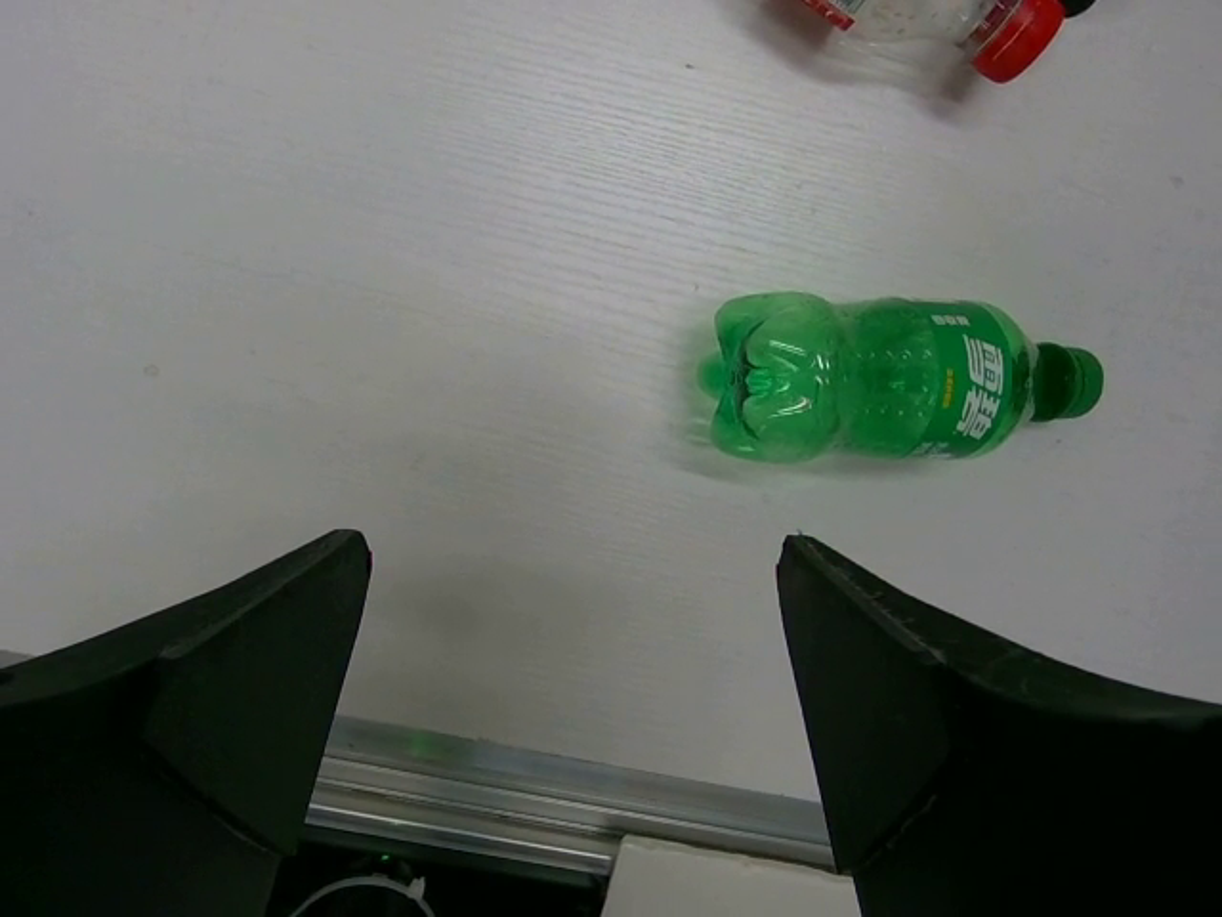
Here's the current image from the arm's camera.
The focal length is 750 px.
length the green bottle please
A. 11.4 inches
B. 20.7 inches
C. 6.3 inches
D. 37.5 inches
C
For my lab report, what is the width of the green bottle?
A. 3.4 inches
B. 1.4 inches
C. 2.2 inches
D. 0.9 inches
C
